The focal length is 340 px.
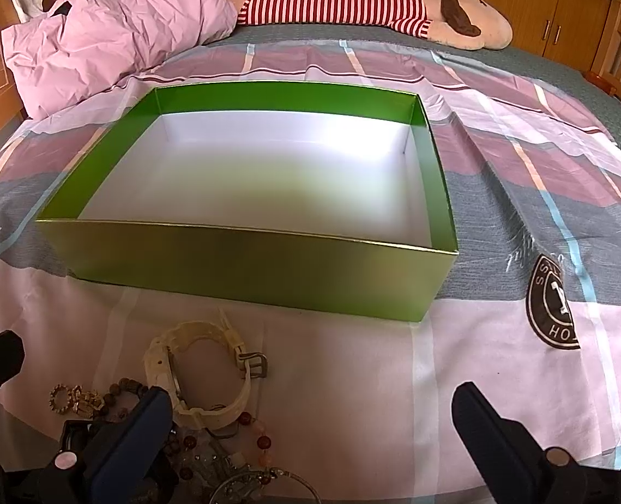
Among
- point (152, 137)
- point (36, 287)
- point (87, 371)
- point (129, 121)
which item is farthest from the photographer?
point (152, 137)

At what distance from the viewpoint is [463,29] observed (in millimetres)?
710

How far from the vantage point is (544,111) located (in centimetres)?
49.9

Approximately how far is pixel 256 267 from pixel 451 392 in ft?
0.462

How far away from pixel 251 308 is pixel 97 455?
6.36 inches

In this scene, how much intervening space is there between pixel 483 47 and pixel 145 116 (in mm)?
995

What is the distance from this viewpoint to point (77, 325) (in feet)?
0.677

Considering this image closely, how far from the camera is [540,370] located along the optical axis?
18.4 centimetres

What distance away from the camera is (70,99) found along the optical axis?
478 mm

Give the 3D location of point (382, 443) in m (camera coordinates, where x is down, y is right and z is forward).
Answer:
(0.106, 0.041, 0.162)

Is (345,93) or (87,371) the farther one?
(345,93)

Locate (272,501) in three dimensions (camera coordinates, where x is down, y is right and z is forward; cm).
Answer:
(13.0, -2.0, 14.1)

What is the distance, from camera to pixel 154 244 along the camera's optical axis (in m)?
0.185

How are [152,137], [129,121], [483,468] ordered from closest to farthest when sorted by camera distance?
[483,468], [129,121], [152,137]

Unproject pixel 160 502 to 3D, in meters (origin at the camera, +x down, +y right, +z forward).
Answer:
(0.132, -0.082, 0.130)

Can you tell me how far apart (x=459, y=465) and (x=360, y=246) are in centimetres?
13.9

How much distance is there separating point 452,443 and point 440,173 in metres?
0.167

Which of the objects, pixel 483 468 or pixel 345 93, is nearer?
pixel 483 468

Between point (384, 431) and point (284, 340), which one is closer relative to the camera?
point (384, 431)

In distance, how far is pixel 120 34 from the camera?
0.484 metres

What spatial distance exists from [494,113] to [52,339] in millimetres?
620

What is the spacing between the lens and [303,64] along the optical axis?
53.5 centimetres

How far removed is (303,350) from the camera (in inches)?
7.89
